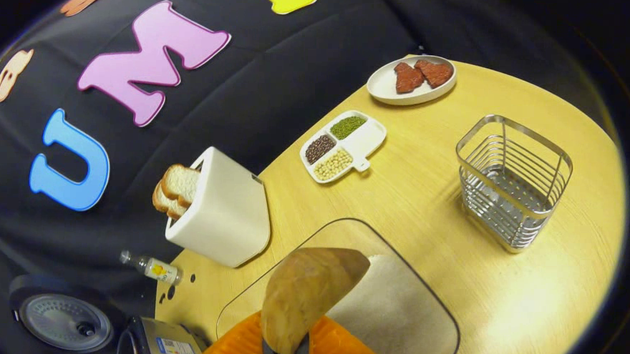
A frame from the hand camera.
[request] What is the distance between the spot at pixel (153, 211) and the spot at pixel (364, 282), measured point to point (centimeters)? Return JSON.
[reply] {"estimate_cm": 66.1}
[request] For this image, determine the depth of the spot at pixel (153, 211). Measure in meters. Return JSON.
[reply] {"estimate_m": 0.582}
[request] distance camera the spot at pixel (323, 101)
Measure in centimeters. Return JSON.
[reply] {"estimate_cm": 67.2}
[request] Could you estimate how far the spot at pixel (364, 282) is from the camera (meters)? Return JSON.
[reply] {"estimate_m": 0.241}
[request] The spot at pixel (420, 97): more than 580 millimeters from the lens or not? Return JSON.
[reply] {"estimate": false}
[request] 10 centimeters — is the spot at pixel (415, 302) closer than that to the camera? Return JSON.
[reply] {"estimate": false}
